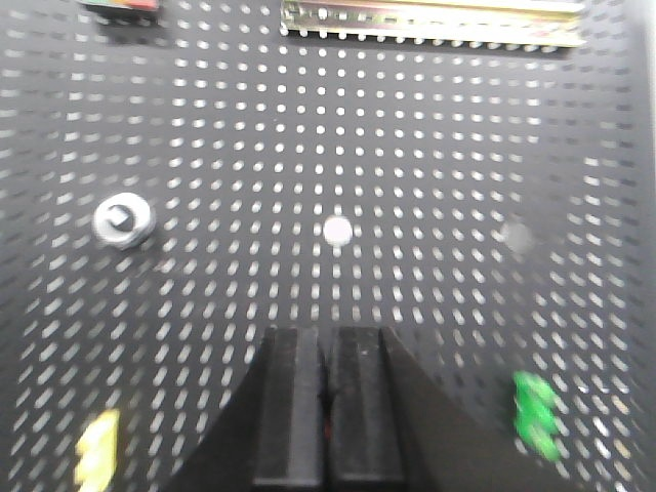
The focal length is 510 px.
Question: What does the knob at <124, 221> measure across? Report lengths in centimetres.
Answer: ~4.3 centimetres

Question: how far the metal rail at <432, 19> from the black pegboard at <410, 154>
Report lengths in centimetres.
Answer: ~11.3 centimetres

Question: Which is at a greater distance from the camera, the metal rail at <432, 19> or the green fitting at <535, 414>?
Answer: the metal rail

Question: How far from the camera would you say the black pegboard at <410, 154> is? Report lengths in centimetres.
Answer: ~40.8 centimetres

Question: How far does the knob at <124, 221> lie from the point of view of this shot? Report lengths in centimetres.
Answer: ~35.8 centimetres

